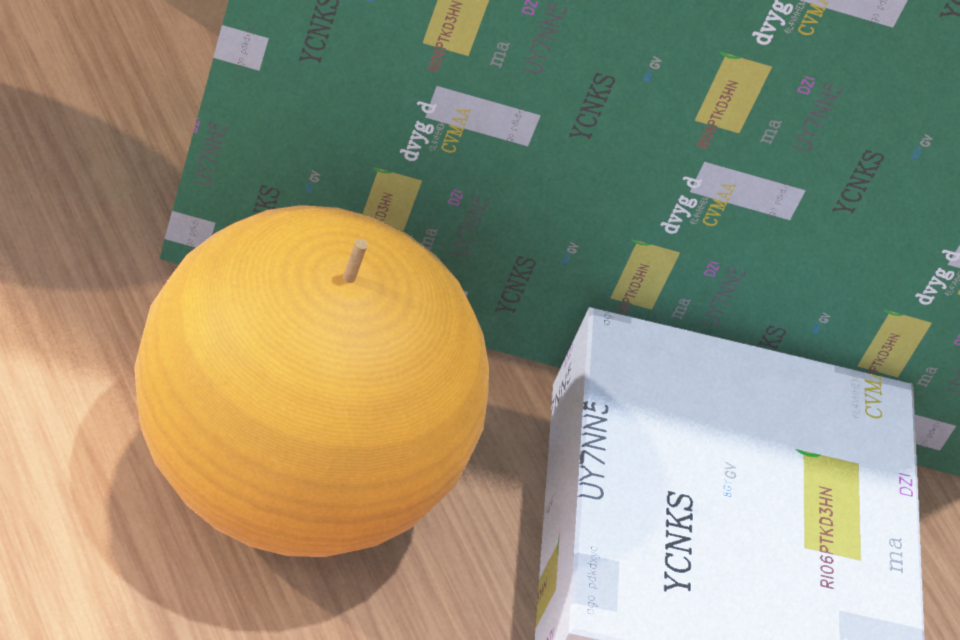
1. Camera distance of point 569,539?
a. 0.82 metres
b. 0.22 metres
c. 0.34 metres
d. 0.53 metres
d.
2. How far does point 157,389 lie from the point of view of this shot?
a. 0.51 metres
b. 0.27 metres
a.
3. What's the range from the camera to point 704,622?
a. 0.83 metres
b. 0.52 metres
b.
